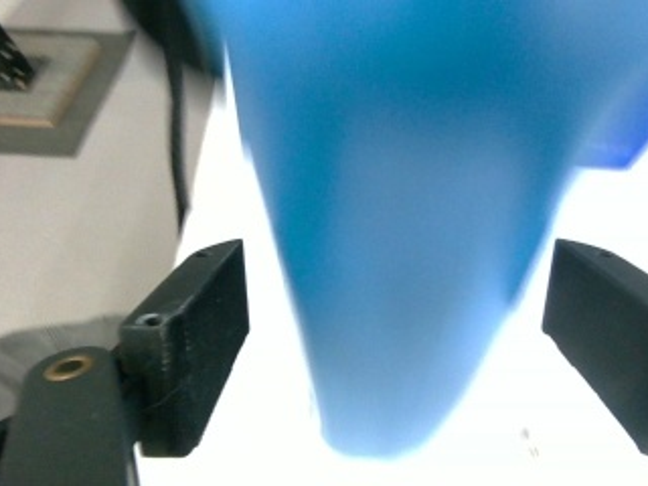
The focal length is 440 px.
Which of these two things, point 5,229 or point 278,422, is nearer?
point 278,422

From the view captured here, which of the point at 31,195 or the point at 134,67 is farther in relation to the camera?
the point at 134,67

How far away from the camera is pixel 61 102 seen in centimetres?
130.2

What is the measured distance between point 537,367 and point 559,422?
35mm

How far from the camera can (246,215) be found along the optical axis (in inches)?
14.05

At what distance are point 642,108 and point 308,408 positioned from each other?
32.2cm

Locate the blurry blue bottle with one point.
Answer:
(403, 233)

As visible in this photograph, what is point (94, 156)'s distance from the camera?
1.225 metres

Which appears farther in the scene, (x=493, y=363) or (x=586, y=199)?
(x=586, y=199)

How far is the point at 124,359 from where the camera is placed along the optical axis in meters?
0.070

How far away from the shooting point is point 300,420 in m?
0.272

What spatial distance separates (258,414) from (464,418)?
128mm

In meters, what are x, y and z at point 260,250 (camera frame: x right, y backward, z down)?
(-0.048, -0.340, 0.005)

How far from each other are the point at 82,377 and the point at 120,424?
1.3cm

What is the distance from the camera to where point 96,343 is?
407mm

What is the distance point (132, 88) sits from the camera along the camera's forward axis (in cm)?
138.0

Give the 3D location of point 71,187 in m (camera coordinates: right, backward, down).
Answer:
(-0.642, -1.171, -0.143)

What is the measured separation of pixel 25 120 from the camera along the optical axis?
1264 millimetres
